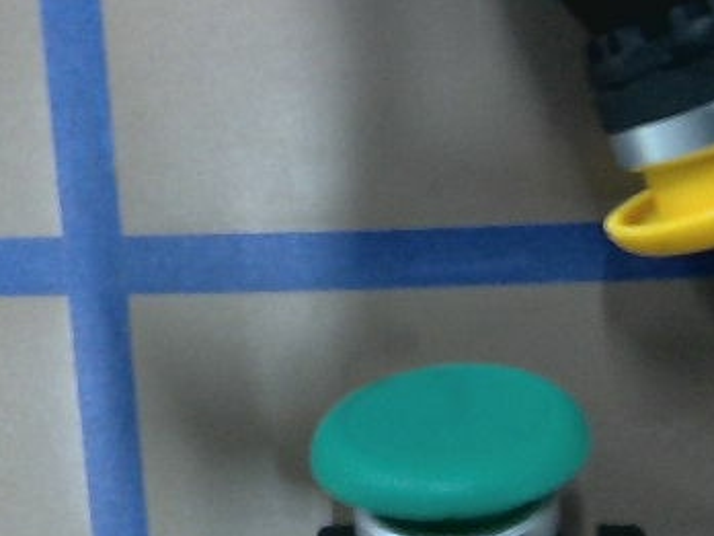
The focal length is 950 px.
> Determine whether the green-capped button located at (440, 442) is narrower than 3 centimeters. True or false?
False.
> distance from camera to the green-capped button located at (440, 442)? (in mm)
About 138 millimeters from the camera.
